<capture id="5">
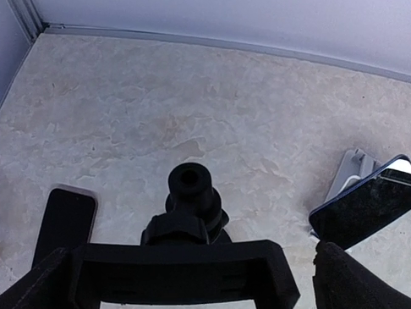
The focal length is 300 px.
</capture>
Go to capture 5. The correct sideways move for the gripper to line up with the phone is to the right.
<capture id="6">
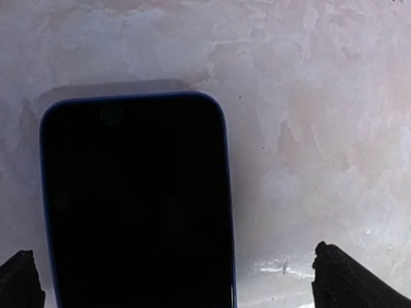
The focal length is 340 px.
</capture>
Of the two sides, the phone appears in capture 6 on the left.
